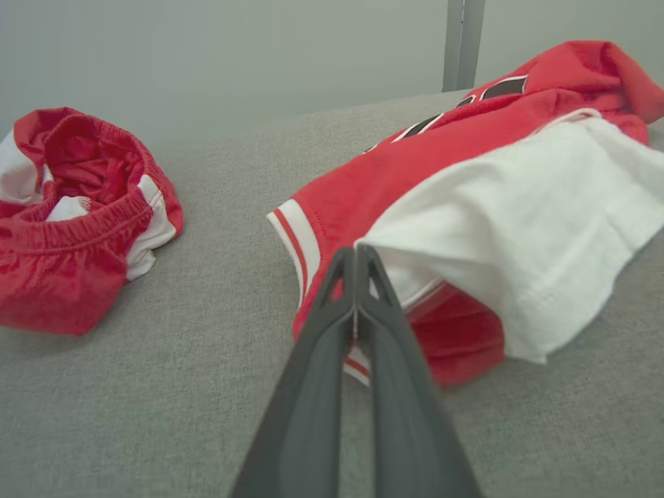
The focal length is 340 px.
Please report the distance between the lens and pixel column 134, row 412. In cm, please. approx. 17.9 centimetres
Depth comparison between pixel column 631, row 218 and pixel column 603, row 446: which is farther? pixel column 603, row 446
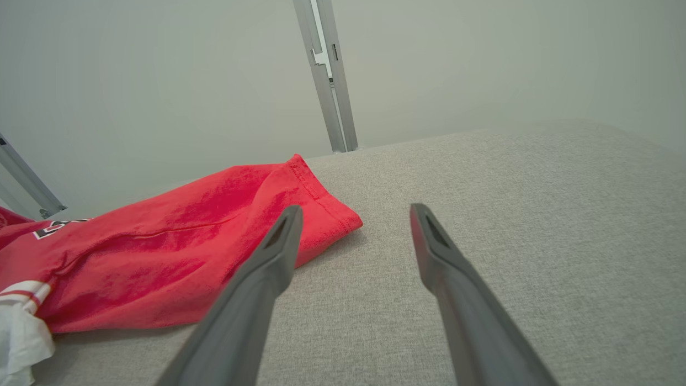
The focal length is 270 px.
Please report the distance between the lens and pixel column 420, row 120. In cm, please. approx. 71.5 centimetres
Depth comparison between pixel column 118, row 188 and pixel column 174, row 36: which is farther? pixel column 118, row 188
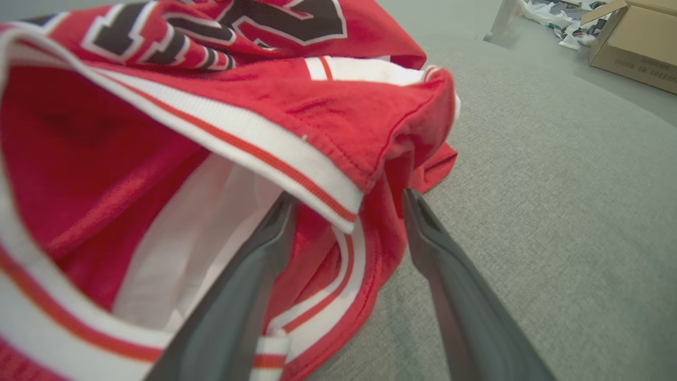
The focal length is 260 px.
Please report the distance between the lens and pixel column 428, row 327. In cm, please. approx. 12.8 centimetres
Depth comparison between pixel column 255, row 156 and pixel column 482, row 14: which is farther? pixel column 482, row 14
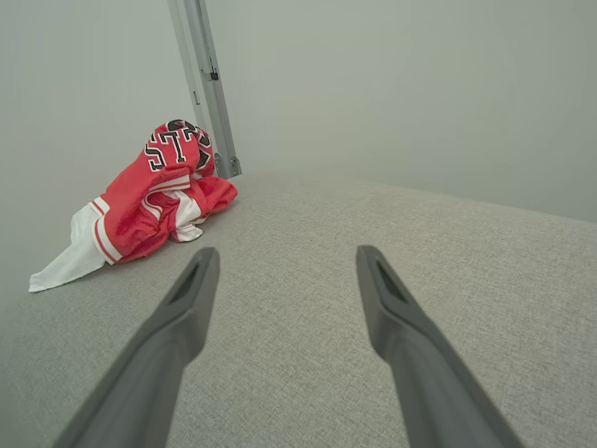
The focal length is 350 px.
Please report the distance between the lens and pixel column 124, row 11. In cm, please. approx. 74.2 centimetres
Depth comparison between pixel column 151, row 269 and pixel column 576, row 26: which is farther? pixel column 576, row 26
